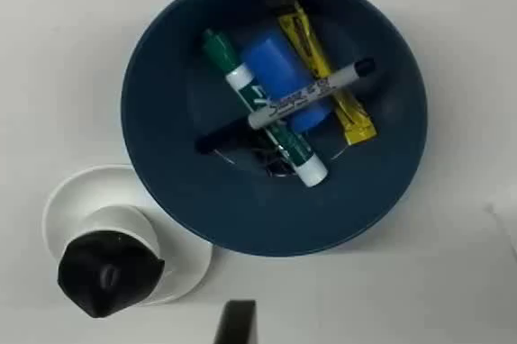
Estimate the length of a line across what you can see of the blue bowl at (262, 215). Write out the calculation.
Actual size ≈ 17.8 cm
Edge pixels: (121, 113), (426, 113)
Size in the image = 426 - 121 = 305 px
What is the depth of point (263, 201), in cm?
45.6
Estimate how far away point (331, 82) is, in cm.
38.4
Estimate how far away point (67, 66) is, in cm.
42.8
